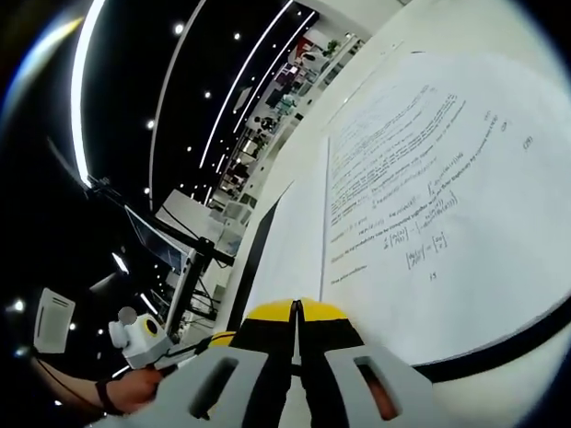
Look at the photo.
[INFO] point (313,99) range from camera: 197.4 centimetres.
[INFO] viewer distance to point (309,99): 199.3 centimetres.
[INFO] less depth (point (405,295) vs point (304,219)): Point (405,295).
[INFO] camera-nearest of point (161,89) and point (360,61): Point (360,61).
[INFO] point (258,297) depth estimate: 23.4 centimetres.
